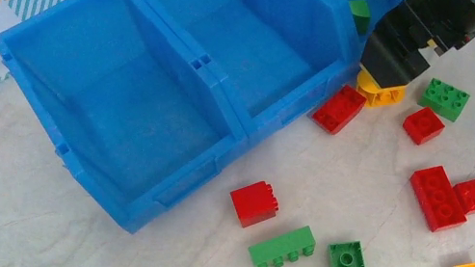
(1) Determine the physical width of the green lego seen at <447, 100>. Tell me briefly.
Solution: About 46 mm across.
(2) Which is closer to where the photo was taken from, the long green brick seen at <274, 251> or the green lego seen at <447, 100>? Tell me briefly.
Solution: Pretty sure it's the long green brick.
